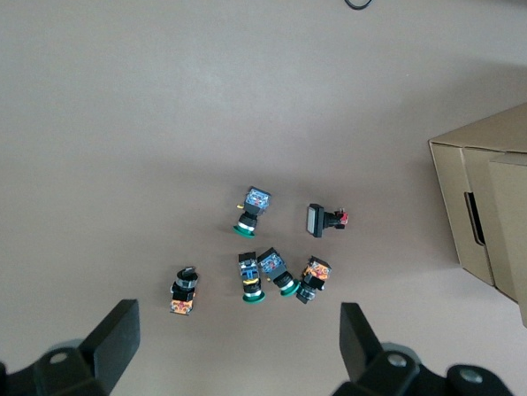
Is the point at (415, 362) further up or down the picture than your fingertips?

In the picture, the point at (415, 362) appears further down.

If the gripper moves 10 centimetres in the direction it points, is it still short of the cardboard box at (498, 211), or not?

Yes.

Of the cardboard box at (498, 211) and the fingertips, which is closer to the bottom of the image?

The fingertips are nearer the bottom of the image than the cardboard box at (498, 211).

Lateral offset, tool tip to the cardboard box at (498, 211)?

From here, 30.4 centimetres to the right.

